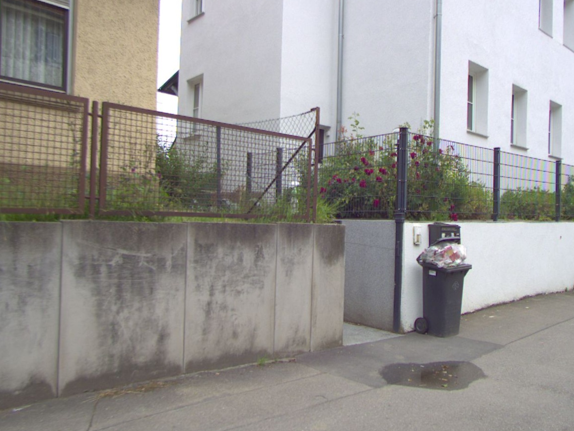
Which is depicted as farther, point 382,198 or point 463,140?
point 463,140

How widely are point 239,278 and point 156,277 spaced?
81 cm

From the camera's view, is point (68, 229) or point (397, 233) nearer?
point (68, 229)

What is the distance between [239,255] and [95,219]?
1.30 m

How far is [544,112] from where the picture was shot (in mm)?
11693

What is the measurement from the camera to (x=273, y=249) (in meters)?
4.76

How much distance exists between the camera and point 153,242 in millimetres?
3973

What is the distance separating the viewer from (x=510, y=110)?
1060cm

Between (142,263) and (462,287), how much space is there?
3.90m

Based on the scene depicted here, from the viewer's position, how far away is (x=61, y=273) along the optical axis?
138 inches

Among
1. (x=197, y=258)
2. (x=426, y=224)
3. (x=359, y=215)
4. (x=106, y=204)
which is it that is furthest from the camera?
(x=359, y=215)

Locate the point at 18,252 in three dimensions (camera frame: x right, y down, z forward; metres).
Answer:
(-1.81, 0.24, 3.33)

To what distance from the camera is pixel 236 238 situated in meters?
4.51

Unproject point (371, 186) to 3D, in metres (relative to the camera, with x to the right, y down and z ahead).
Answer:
(1.29, -0.43, 7.55)

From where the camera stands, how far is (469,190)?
8.44 metres

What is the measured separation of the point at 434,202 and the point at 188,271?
4.41 metres

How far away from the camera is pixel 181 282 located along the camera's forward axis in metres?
4.10

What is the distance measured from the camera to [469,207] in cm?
858

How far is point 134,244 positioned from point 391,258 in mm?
3577

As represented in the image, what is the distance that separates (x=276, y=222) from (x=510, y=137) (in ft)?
25.4

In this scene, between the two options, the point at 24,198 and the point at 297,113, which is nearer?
the point at 24,198

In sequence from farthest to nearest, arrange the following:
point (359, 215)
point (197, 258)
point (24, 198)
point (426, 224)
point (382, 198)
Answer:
point (359, 215) > point (382, 198) > point (426, 224) > point (197, 258) > point (24, 198)

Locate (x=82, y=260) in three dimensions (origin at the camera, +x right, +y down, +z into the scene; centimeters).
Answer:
(-148, 31, 359)
